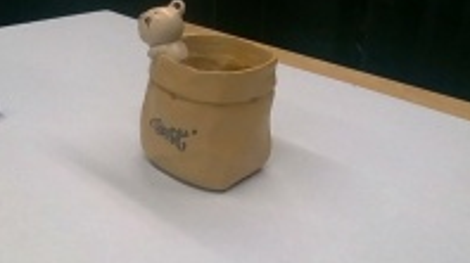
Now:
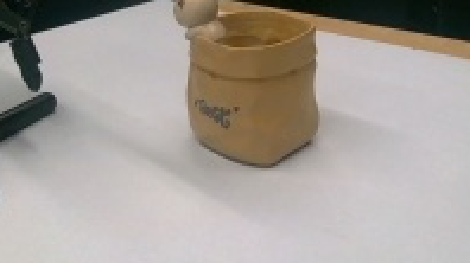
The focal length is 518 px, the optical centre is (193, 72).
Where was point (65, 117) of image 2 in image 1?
[4, 125]
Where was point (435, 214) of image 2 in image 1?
[381, 248]
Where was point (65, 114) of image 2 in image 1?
[4, 123]
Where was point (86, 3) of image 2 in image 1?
[21, 6]
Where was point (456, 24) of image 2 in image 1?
[377, 64]
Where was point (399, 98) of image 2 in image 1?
[343, 132]
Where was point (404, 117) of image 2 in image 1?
[348, 151]
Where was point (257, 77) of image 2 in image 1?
[219, 101]
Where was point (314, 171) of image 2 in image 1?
[265, 199]
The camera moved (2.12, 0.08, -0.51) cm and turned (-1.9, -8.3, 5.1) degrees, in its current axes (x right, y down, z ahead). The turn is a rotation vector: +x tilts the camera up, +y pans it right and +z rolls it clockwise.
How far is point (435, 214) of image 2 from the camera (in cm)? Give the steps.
Same point in image 1: (381, 248)
Lens distortion: small
With the camera's turn undone = (381, 248) rotated by (1.9, 8.3, -5.1) degrees = (484, 219)
Disparity in x = 484 - 435 = 49 px
Pixels from centre = 484 - 193 = 291 px
Depth = (focal length · move right - pixels from centre · move ahead) / disparity = (518 · 2.12 - 291 · (-0.51)) / 49 = (1098.16 - (-148.41)) / 49 = 1246.57 / 49 = 25.4 cm
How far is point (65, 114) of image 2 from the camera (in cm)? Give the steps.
Same point in image 1: (4, 123)
Lens distortion: small
With the camera's turn undone = (4, 123) rotated by (1.9, 8.3, -5.1) degrees = (90, 117)
Disparity in x = 90 - 65 = 25 px
Pixels from centre = 90 - 193 = -103 px
Depth = (focal length · move right - pixels from centre · move ahead) / disparity = (518 · 2.12 - (-103) · (-0.51)) / 25 = (1098.16 - 52.53) / 25 = 1045.63 / 25 = 41.8 cm
